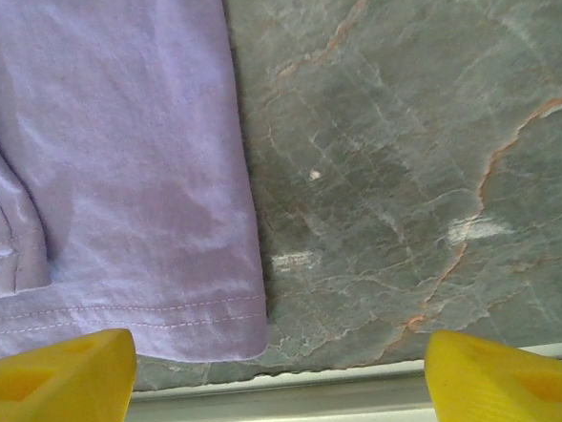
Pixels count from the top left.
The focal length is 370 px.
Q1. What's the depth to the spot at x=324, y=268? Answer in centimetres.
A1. 13.2 centimetres

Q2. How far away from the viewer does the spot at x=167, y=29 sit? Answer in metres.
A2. 0.117 metres

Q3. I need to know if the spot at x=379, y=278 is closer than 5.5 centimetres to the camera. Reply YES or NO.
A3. NO

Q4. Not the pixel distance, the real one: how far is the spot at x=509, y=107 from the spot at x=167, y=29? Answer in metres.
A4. 0.108 metres

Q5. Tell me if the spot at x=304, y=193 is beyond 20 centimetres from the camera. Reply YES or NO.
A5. NO

